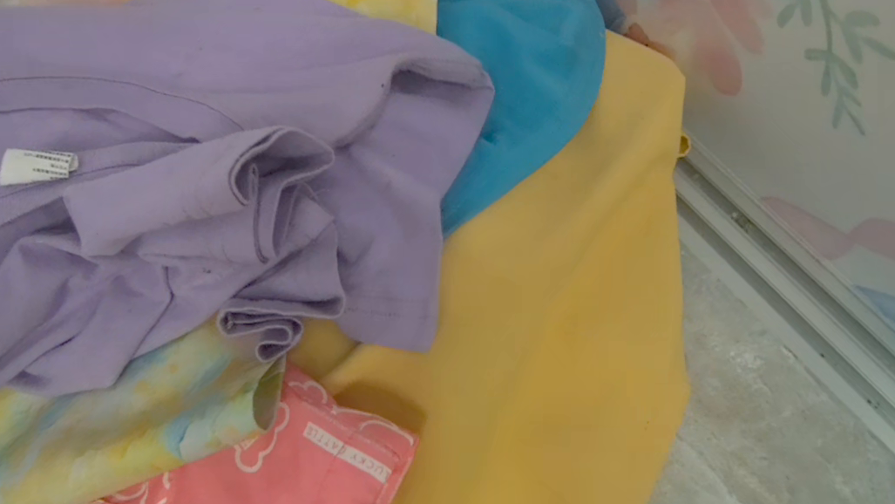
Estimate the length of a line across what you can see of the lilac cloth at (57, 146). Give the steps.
Physical size: about 17.6 cm
Endpoints: (42, 7), (85, 389)
Size in the image = sqrt((85 - 42)^2 + (389 - 7)^2) = 384 px
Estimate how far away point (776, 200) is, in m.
0.360
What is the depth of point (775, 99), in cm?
31.7
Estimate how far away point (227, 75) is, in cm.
29.7
